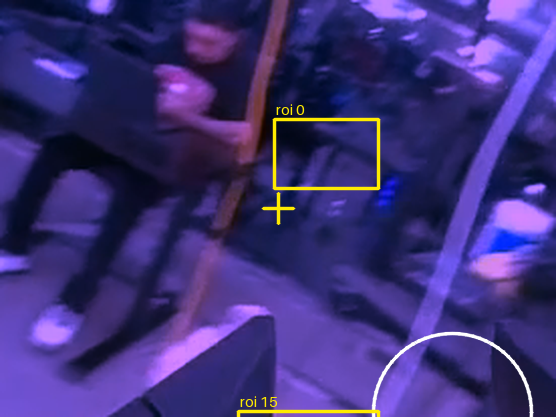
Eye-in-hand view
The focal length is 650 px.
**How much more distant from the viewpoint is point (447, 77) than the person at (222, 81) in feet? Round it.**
2 ft

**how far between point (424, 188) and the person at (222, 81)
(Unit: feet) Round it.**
6 ft

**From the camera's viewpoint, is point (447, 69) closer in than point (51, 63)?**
no

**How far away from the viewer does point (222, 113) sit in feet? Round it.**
9 ft

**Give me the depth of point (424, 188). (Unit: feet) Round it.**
4 ft

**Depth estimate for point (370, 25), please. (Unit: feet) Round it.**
12 ft

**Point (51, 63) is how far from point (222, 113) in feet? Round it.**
2 ft

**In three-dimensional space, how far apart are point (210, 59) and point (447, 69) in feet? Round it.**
5 ft

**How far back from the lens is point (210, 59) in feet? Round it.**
9 ft

